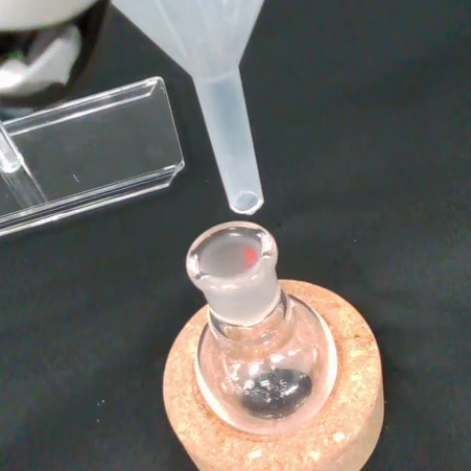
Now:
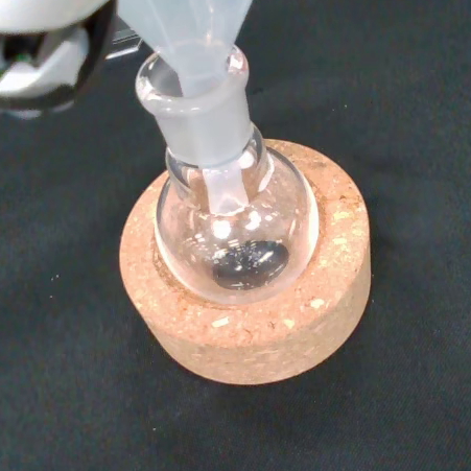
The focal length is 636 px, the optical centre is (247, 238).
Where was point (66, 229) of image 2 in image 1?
[110, 355]
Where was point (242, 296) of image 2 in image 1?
[272, 427]
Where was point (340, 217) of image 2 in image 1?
[356, 355]
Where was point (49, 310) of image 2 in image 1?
[96, 434]
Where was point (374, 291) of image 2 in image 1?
[387, 417]
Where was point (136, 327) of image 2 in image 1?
[175, 450]
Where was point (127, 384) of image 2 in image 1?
out of view
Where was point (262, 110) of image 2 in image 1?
[281, 243]
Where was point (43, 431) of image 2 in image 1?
out of view
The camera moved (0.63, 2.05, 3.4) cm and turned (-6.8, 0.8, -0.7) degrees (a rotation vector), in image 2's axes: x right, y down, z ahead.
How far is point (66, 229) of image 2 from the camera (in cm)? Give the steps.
Match in image 1: (110, 355)
Lens distortion: small
With the camera's turn undone = (110, 355) rotated by (6.8, -0.8, 0.7) degrees = (102, 277)
Shift in y = 277 − 229 = 48 px
Pixels from centre = 277 − 238 = 39 px
Depth = (focal length × move down − pixels from centre × move ahead) / shift = (636 × 2.05 − 39 × 3.4) / 48 = (1303.8 − 132.6) / 48 = 1171.2 / 48 = 24.4 cm
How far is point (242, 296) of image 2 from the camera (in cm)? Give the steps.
Match in image 1: (272, 427)
Lens distortion: small
With the camera's turn undone = (272, 427) rotated by (6.8, -0.8, 0.7) degrees = (261, 347)
Shift in y = 347 − 296 = 51 px
Pixels from centre = 347 − 238 = 109 px
Depth = (focal length × move down − pixels from centre × move ahead) / shift = (636 × 2.05 − 109 × 3.4) / 51 = (1303.8 − 370.6) / 51 = 933.2 / 51 = 18.3 cm
